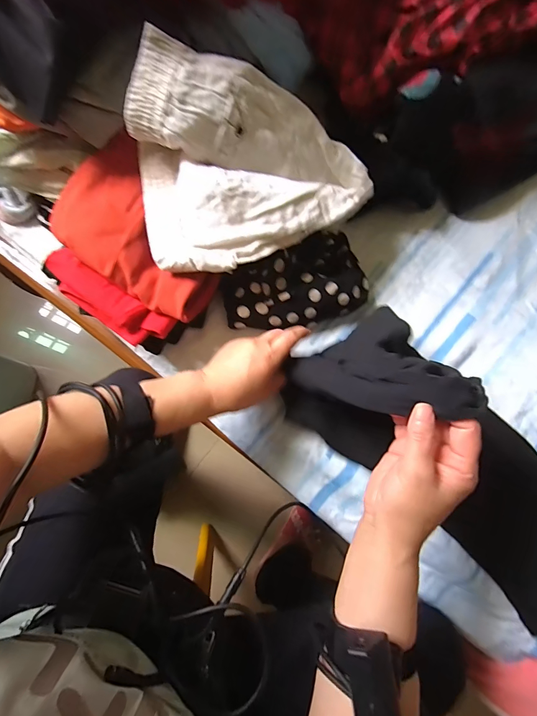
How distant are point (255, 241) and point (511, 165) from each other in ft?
1.339

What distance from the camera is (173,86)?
14.46 inches

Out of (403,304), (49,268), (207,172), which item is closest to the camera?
(207,172)

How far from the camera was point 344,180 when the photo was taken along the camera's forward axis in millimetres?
458

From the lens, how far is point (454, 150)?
1.533 feet

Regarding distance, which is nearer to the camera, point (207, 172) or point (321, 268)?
point (207, 172)

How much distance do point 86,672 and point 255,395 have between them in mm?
261

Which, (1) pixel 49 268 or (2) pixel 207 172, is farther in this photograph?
(1) pixel 49 268

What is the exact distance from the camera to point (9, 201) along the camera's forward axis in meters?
0.483

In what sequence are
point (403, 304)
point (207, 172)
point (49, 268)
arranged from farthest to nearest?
point (403, 304) → point (49, 268) → point (207, 172)

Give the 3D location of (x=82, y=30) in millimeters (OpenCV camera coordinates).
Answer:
(-190, -334, 360)

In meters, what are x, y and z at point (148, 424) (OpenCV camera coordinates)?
(-0.122, 0.068, 0.361)

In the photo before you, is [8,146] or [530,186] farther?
[530,186]

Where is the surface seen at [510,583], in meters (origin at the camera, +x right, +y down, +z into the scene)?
(0.297, 0.277, 0.434)

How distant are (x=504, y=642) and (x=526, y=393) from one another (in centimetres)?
31.7

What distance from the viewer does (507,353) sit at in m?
0.491

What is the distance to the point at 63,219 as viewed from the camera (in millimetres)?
427

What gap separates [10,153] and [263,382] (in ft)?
1.377

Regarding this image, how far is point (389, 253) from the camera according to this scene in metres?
0.519

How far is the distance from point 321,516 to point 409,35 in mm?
599

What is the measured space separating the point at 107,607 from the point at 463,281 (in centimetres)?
59.7

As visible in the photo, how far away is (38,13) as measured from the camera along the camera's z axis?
14.06 inches

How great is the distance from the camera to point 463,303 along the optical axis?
50.2 cm
